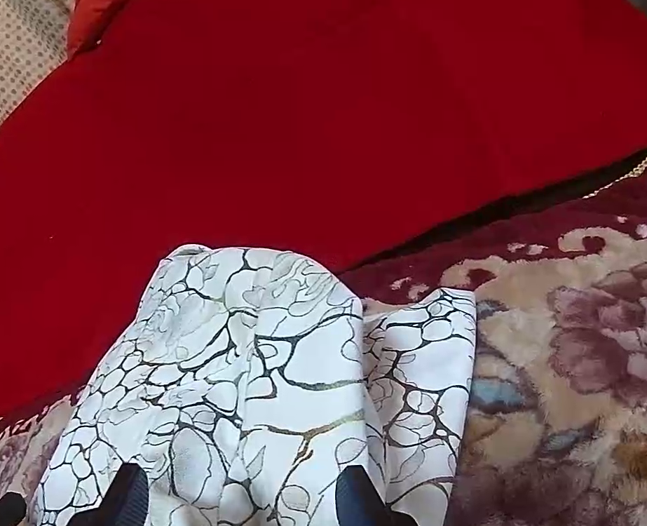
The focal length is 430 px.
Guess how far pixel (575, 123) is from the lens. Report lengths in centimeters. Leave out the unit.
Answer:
40.9
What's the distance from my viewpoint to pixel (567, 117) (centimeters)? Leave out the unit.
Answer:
41.2
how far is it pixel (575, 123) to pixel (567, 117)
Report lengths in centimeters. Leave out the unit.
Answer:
1.1
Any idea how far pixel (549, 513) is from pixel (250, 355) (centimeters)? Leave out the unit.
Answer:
16.7
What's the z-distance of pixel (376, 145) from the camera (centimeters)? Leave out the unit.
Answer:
47.0
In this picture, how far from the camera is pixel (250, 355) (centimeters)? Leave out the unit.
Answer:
19.8
